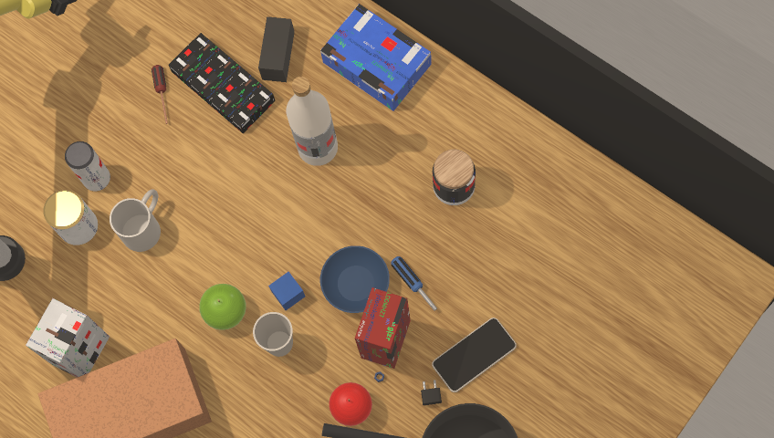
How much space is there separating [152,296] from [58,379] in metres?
0.223

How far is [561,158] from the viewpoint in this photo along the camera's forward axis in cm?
264.4

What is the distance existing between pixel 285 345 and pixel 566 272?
1.733 ft

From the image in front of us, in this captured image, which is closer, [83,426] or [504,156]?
[83,426]

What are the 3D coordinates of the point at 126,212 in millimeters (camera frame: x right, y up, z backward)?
(-477, 13, -2610)

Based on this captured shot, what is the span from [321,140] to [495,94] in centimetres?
36.2

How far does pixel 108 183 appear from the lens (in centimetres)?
266.7

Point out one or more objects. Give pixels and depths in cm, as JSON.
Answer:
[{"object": "can", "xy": [87, 166], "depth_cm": 254.6}]

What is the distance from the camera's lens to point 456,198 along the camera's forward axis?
2.583 meters

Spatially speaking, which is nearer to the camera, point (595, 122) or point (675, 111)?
point (675, 111)

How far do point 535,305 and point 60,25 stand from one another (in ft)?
3.508

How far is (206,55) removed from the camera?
2700 millimetres

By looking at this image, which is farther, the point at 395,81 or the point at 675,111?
the point at 395,81

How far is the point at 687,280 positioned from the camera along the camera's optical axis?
2.564m

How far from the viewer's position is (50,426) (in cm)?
244.5

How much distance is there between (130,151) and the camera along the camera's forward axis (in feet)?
8.824

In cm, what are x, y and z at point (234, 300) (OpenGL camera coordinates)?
(-27.1, -14.5, -252.1)

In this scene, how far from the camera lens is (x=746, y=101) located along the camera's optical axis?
3631mm
